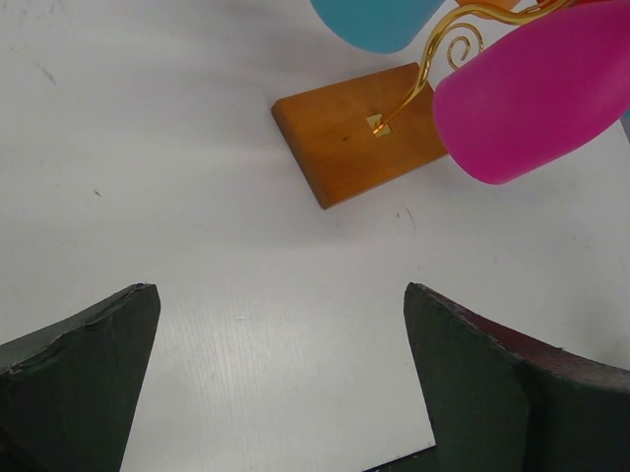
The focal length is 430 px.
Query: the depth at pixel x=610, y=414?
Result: 5.7 cm
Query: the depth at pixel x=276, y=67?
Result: 46.5 cm
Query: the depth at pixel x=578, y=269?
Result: 57.3 cm
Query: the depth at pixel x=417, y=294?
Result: 13.8 cm
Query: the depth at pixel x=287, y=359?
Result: 37.7 cm
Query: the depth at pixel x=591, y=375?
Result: 7.5 cm
